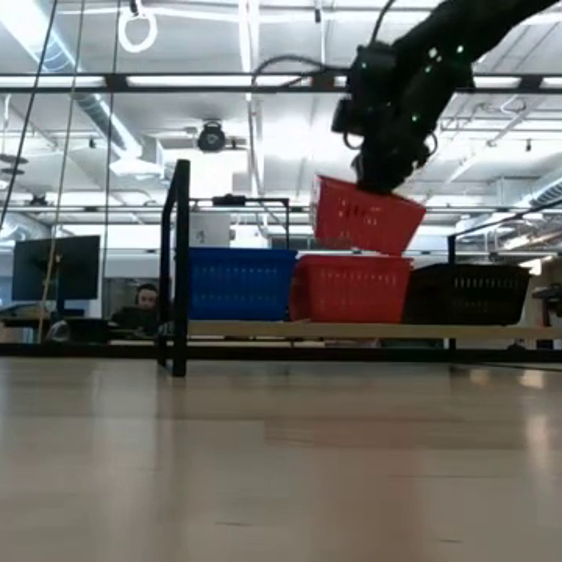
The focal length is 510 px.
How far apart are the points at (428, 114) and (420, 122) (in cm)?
1.3
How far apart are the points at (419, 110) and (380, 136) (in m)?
0.099
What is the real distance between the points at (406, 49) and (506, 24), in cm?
10.9
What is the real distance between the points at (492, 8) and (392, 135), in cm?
18.6
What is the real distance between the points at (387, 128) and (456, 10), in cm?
17.0
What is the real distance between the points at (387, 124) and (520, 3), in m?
0.202
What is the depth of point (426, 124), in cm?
59.1
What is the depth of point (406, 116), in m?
0.587
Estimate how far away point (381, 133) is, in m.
0.524
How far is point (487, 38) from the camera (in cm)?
58.3
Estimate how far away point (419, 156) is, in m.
0.525
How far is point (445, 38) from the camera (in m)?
0.575
